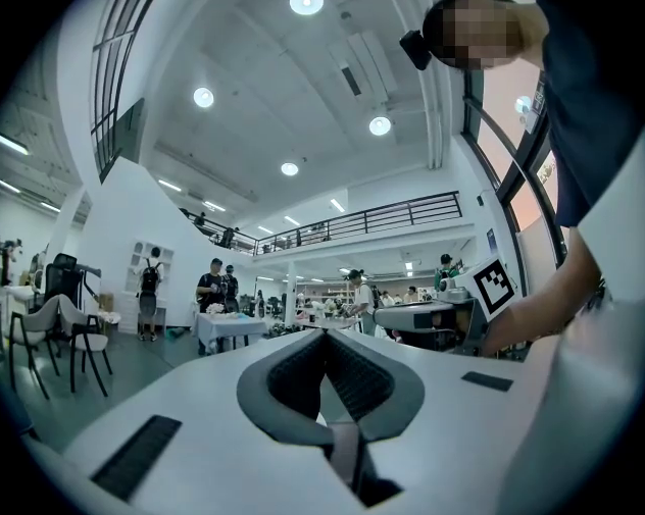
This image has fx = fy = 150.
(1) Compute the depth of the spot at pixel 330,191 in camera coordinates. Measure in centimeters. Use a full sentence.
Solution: The spot at pixel 330,191 has a depth from the camera of 616.0 cm.
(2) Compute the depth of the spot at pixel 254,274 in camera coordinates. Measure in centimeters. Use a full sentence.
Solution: The spot at pixel 254,274 has a depth from the camera of 802.0 cm.
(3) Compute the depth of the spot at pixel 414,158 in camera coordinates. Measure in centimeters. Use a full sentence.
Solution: The spot at pixel 414,158 has a depth from the camera of 436.4 cm.
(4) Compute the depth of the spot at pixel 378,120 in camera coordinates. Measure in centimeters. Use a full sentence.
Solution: The spot at pixel 378,120 has a depth from the camera of 303.3 cm.
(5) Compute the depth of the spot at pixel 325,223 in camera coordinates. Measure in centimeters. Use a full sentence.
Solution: The spot at pixel 325,223 has a depth from the camera of 587.4 cm.
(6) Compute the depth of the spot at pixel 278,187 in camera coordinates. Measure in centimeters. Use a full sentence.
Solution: The spot at pixel 278,187 has a depth from the camera of 676.8 cm.
